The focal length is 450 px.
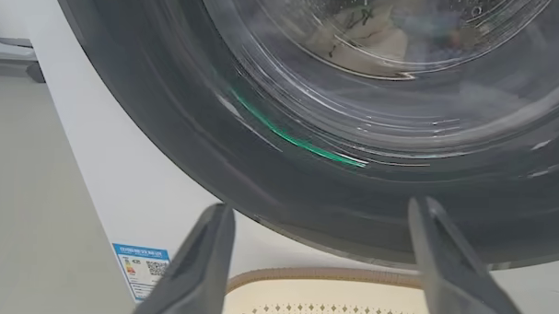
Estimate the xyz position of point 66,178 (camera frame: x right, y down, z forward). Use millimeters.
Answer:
(-383, 39, 834)

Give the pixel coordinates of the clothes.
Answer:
(386, 29)

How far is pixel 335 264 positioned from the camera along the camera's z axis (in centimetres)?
45.0

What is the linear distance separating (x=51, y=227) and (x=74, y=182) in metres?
0.109

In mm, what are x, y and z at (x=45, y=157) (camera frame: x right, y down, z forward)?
(-447, 2, 886)

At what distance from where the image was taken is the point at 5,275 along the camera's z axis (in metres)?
0.658

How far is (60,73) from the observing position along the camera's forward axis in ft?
1.331

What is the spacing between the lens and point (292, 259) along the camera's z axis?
472 millimetres

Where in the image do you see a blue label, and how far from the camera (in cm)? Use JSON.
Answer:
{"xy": [141, 264], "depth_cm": 53.7}

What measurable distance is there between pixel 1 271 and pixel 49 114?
444 millimetres

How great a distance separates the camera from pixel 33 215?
0.757 m

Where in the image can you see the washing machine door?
[110, 38]

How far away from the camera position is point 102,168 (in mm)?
460

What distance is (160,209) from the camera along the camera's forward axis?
1.552 ft

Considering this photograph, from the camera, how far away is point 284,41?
362mm
